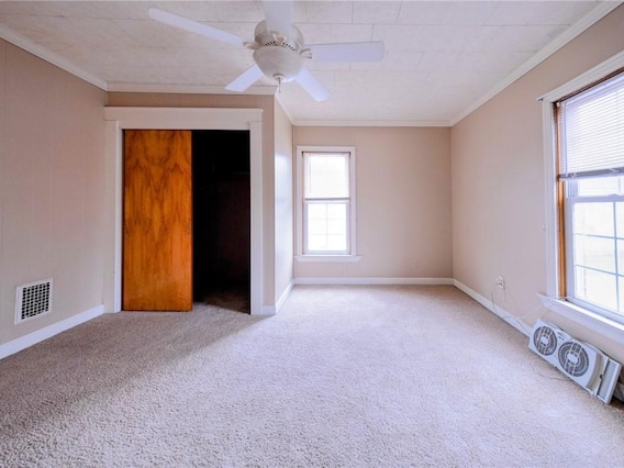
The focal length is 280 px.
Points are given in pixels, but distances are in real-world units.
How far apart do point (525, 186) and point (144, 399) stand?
330 centimetres

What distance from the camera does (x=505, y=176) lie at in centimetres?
274

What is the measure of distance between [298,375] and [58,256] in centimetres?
234

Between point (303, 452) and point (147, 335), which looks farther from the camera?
point (147, 335)

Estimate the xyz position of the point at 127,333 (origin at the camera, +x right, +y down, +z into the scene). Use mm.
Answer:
(-1647, 890, 2465)

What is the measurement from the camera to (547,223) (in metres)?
2.19

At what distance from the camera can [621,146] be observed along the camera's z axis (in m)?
1.67

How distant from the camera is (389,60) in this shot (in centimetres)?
236

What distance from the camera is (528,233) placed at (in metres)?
2.43

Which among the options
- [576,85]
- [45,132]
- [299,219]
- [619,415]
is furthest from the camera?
[299,219]

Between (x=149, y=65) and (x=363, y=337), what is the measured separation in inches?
122

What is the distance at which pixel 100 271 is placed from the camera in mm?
2871

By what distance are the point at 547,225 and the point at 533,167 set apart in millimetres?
526

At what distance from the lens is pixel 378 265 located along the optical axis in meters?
4.14

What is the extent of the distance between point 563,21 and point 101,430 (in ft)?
12.0

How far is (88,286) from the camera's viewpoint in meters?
2.75

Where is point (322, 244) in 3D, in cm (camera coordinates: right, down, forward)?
(16, 16, 423)

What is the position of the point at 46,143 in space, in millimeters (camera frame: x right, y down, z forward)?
(-2218, -758, 2303)

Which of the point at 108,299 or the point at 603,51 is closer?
the point at 603,51

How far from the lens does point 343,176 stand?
4180 mm

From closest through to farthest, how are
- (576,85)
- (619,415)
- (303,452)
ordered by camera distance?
(303,452)
(619,415)
(576,85)

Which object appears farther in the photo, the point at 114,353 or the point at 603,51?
the point at 114,353

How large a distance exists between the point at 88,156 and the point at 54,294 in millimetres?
1332
